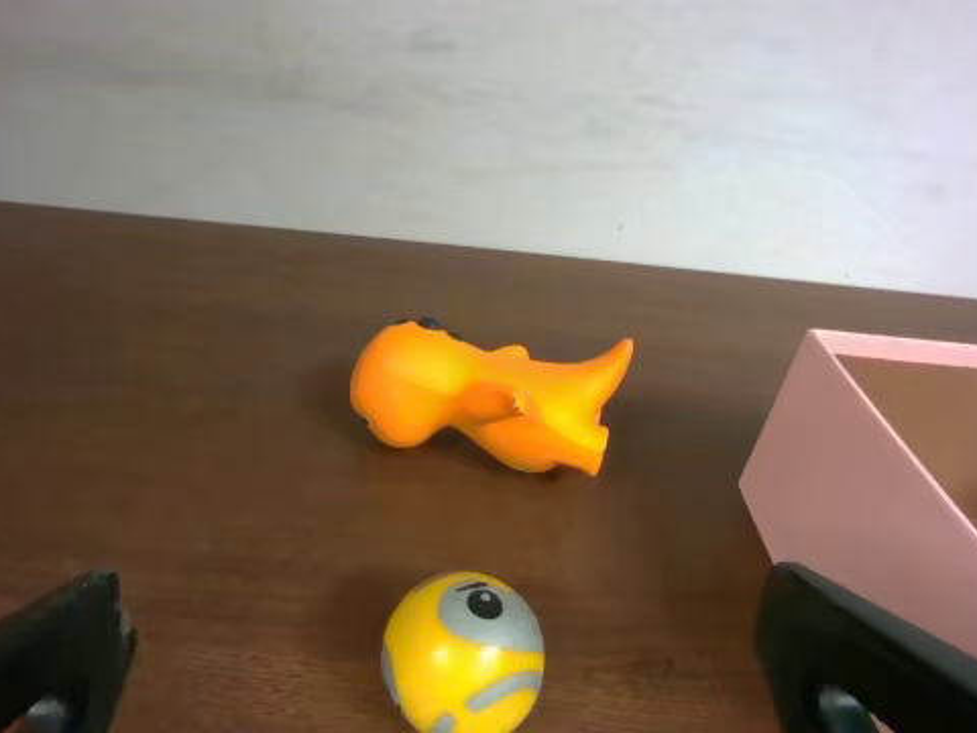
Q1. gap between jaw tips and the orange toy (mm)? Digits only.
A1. 230

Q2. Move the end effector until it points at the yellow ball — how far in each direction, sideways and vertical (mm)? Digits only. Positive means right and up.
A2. [5, -105]

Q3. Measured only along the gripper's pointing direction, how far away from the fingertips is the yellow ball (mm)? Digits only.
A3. 87

